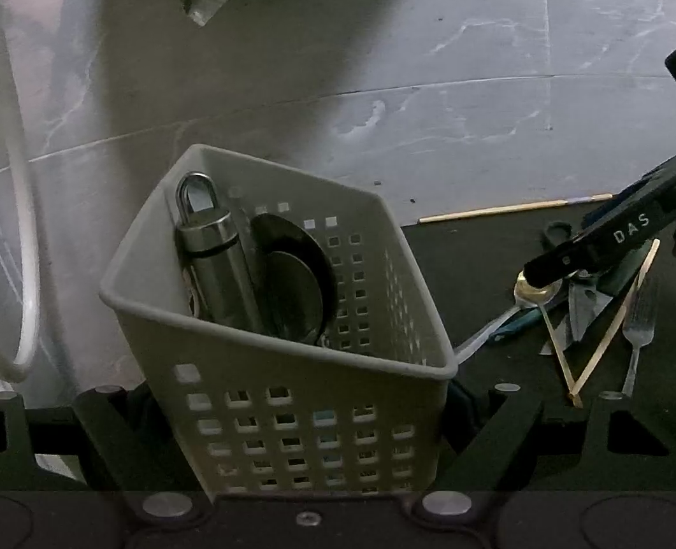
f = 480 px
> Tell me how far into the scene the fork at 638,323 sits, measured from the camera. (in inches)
Roughly 12.0in.
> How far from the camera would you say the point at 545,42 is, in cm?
That's 39.8cm.
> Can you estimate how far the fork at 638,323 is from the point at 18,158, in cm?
roughly 53.4cm
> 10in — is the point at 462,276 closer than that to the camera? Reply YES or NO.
NO
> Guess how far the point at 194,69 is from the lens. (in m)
About 0.379m from the camera.
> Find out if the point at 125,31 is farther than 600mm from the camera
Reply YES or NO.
NO
